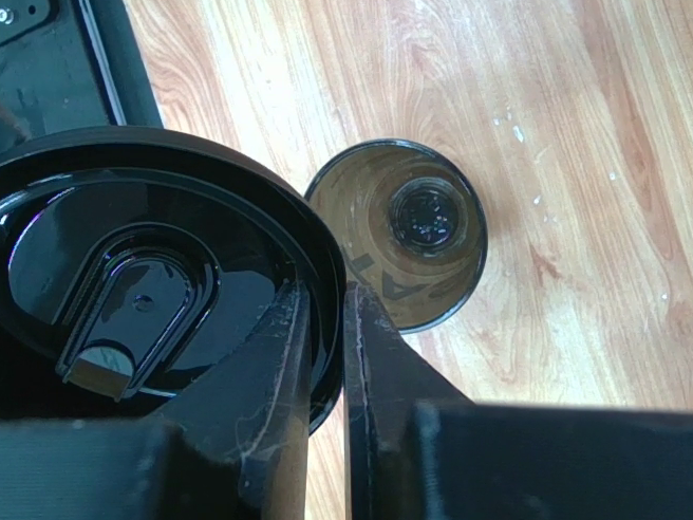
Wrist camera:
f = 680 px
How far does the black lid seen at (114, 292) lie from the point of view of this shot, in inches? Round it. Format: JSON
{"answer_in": 6}
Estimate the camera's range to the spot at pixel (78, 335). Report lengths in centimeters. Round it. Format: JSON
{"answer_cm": 15}
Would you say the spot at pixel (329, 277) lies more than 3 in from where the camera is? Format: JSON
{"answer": true}
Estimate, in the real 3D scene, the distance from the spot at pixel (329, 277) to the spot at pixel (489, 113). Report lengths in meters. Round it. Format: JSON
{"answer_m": 0.26}
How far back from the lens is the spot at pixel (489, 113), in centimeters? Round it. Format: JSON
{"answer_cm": 38}
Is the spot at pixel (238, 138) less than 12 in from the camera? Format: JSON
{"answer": false}
